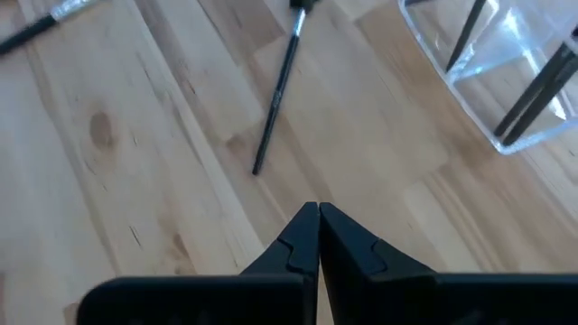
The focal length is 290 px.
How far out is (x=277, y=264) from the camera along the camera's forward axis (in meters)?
0.061

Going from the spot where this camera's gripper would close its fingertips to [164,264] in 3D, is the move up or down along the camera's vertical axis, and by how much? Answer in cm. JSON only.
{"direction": "down", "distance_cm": 4.6}

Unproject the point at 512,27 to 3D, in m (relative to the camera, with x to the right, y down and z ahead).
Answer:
(0.149, -0.092, 0.197)

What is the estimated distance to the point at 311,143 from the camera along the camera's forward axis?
19.4 centimetres

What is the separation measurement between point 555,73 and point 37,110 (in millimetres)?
339

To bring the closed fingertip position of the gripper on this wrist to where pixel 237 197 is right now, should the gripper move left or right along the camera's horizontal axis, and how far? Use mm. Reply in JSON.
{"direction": "left", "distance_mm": 47}

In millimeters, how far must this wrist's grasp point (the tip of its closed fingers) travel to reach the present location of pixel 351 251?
41

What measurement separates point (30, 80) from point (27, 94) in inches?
0.46

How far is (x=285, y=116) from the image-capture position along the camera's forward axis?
0.200 m

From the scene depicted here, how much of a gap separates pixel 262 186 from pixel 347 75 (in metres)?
0.096

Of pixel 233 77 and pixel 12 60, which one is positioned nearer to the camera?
pixel 233 77

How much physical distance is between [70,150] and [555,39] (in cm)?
34.5

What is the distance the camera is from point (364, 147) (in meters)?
0.189

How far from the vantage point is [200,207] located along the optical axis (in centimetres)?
19.1

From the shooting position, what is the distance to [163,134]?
207mm

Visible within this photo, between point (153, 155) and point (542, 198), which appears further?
point (153, 155)

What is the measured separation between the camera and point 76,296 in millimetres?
186

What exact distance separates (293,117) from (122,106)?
129 mm

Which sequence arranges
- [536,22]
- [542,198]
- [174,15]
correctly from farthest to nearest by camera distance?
[174,15] > [536,22] > [542,198]

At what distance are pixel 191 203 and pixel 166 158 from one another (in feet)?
0.124

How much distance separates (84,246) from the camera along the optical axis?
0.193m

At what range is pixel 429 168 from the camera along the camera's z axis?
0.182m

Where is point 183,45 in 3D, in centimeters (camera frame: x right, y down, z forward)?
(-8.4, -9.0, 22.3)

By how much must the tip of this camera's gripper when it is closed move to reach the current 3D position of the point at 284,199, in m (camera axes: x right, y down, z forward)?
(-0.016, 0.005, 0.078)

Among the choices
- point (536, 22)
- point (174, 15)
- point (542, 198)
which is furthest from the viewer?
point (174, 15)

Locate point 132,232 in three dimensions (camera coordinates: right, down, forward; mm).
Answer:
(-107, 46, 192)
